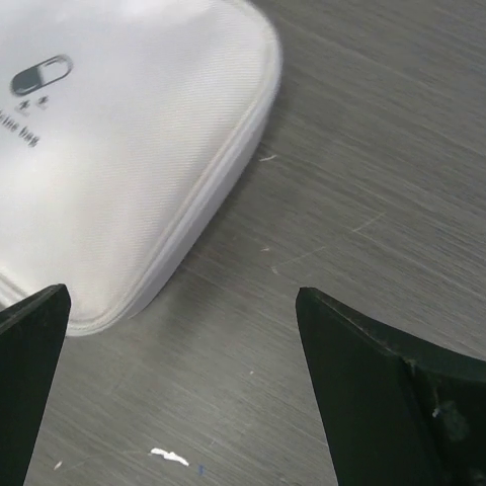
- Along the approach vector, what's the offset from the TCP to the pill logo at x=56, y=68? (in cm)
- 15.4 cm.
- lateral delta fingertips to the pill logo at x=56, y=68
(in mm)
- Left 77 mm.
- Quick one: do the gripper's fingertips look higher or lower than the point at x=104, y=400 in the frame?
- Higher.
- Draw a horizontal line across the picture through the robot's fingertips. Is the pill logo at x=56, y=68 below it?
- No.
